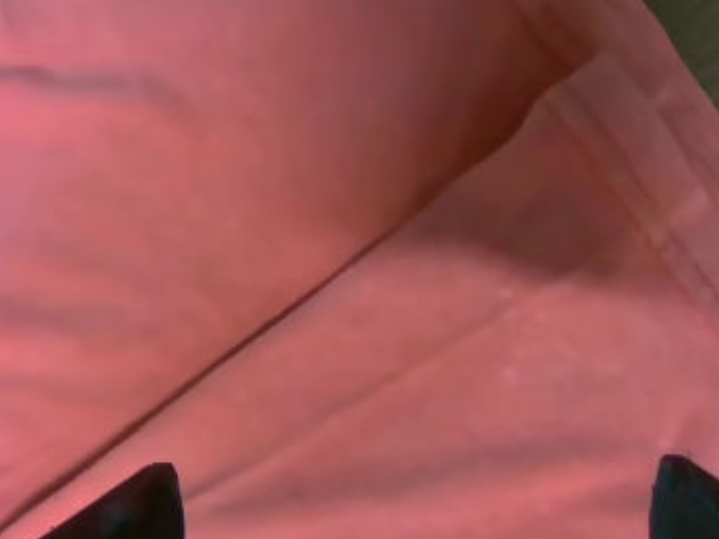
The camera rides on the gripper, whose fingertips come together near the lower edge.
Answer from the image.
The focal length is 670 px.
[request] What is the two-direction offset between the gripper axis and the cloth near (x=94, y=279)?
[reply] 103 mm left, then 22 mm down.
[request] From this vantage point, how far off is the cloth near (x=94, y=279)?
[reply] 216 mm.
